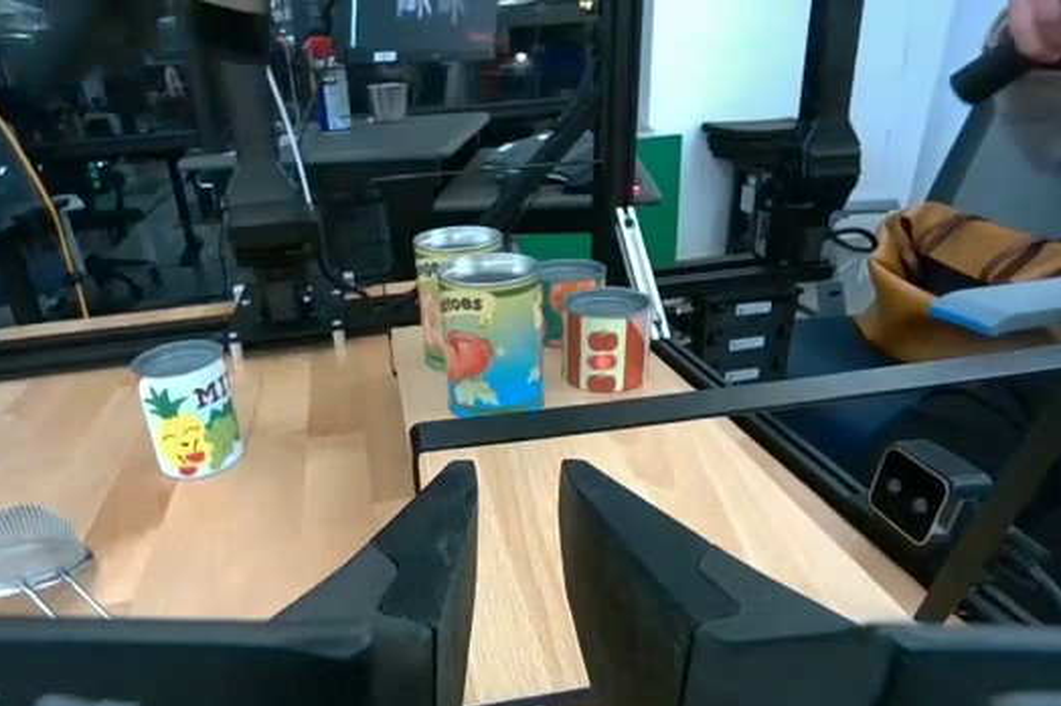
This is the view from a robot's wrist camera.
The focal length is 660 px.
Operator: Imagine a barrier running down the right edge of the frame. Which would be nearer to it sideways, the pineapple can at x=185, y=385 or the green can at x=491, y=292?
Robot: The green can
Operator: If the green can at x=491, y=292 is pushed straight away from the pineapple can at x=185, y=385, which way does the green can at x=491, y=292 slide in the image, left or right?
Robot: Right
